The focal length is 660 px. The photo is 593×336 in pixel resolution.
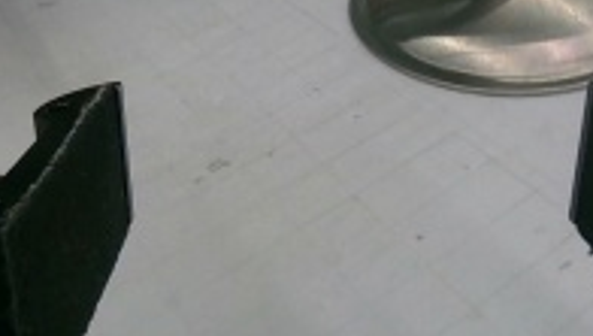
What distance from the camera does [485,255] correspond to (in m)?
0.206

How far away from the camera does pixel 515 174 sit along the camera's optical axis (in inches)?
8.97

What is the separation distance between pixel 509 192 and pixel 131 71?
7.09 inches

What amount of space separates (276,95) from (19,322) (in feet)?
0.705

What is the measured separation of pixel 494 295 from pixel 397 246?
0.107ft

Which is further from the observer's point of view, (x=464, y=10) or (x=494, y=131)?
(x=464, y=10)

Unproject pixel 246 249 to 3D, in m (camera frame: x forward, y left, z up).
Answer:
(0.222, 0.017, -0.027)

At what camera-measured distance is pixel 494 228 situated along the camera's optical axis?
213 millimetres

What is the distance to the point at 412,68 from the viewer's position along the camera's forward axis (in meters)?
0.273

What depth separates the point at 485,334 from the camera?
0.189 m

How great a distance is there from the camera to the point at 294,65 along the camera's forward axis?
29.2cm

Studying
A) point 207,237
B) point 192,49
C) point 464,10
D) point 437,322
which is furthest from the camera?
point 192,49

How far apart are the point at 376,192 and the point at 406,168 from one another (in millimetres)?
16

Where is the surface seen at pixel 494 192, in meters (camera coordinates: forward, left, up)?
(0.224, -0.066, -0.008)

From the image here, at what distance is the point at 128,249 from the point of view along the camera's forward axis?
230mm

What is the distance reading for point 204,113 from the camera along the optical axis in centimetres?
27.7

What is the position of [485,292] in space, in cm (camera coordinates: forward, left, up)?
(19.8, -5.5, -3.6)

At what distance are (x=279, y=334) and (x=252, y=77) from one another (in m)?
0.129

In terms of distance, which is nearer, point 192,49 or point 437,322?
point 437,322

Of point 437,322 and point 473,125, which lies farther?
point 473,125

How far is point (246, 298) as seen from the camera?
20.9 centimetres

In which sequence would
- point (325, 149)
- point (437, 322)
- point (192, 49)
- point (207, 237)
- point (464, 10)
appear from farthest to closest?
point (192, 49)
point (464, 10)
point (325, 149)
point (207, 237)
point (437, 322)

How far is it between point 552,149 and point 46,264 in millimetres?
197
